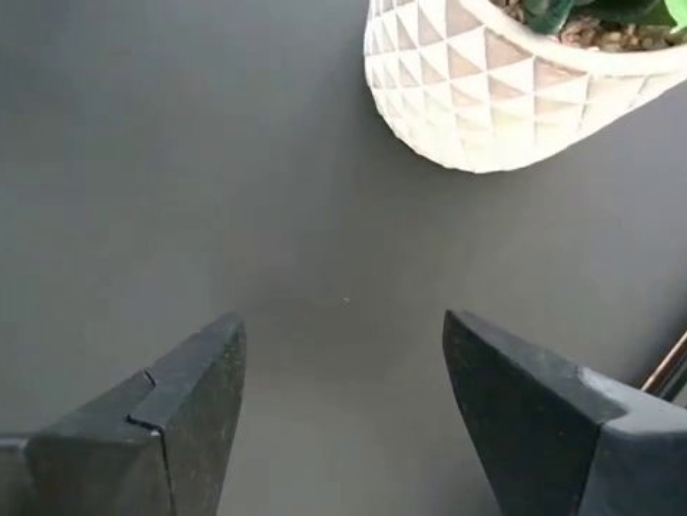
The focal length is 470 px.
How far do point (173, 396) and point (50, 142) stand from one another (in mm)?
242

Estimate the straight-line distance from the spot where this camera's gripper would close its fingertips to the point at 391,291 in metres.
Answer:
0.14

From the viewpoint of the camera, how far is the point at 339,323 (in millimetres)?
250

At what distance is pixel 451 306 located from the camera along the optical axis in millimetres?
254

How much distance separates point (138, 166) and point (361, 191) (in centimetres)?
12.3

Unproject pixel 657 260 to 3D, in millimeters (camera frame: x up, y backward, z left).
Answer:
(-1, -263, -170)

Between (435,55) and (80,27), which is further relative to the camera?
(80,27)

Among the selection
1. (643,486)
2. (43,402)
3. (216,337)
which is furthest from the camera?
(43,402)

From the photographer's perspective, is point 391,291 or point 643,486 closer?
point 643,486

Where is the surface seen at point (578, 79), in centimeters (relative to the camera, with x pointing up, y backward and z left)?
(5.2, -14.1, -6.9)

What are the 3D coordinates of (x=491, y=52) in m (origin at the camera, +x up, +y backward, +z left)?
(0.063, -0.145, -0.045)

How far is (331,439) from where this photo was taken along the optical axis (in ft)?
0.81

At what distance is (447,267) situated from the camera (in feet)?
0.84

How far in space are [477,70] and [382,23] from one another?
0.06m

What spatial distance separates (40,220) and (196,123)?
0.329 ft

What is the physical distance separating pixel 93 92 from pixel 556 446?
0.902 ft

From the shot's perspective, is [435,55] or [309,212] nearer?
[435,55]

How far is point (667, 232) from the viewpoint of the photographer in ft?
0.87

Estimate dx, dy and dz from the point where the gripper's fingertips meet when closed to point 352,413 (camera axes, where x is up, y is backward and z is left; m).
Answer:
(-0.064, -0.137, -0.002)

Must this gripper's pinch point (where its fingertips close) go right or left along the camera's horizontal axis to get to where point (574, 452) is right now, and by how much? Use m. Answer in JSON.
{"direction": "right", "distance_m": 0.028}

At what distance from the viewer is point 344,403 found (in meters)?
0.25

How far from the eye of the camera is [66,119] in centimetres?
24.8

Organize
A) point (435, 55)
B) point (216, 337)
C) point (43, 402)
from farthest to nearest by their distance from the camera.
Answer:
1. point (43, 402)
2. point (435, 55)
3. point (216, 337)

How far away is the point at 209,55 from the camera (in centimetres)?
25.5

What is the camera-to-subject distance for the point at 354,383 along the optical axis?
24.8 centimetres

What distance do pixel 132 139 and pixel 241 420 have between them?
16.3 centimetres

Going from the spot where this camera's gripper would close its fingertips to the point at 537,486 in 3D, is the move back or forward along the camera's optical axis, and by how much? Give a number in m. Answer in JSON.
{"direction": "back", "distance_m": 0.036}
